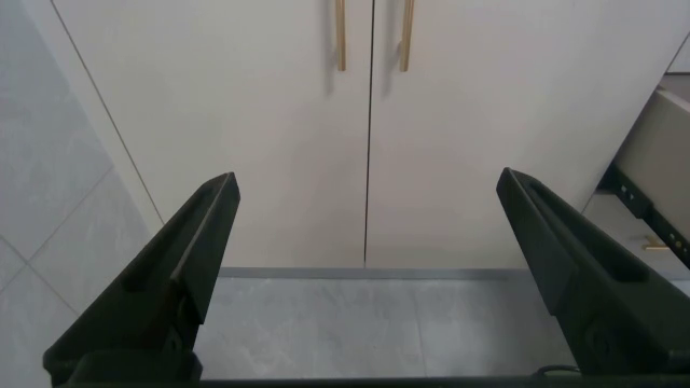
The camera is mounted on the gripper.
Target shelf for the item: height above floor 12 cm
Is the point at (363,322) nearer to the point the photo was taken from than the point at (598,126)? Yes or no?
No

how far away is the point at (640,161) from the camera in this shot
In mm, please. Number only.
511

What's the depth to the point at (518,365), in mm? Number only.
698

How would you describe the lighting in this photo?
The lighting is soft and rather dim, with faint shadows beside the handles.

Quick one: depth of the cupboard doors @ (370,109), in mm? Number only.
495

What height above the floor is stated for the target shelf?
12 cm

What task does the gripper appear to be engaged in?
The gripper appears to be approaching a closed cabinet, possibly in order to open it.

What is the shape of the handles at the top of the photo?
Straight, slender vertical bars

